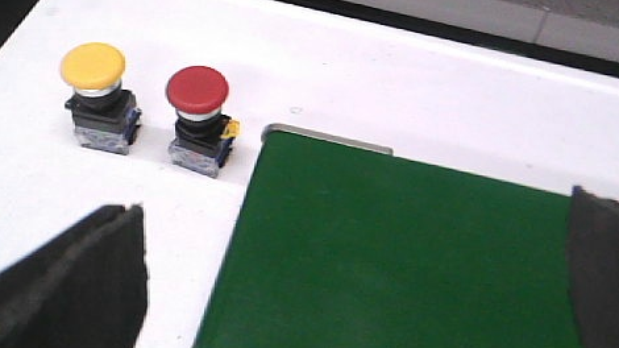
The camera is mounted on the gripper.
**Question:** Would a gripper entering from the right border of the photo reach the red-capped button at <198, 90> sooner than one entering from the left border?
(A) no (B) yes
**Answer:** A

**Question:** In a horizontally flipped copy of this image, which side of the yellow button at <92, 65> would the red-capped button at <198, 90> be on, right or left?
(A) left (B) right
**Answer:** A

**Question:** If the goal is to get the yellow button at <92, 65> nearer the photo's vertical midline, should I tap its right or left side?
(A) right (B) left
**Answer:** B

